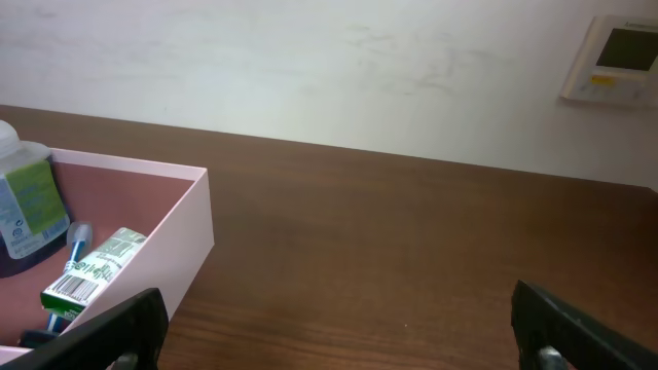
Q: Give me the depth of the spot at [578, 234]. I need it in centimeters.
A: Roughly 44.8 cm.
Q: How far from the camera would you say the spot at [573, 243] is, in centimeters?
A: Roughly 43.0 cm.
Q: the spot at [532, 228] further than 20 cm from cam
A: Yep.
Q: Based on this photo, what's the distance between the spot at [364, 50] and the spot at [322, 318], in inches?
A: Roughly 16.8 in.
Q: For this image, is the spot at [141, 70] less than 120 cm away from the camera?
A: Yep.
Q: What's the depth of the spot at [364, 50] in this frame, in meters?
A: Roughly 0.545 m.
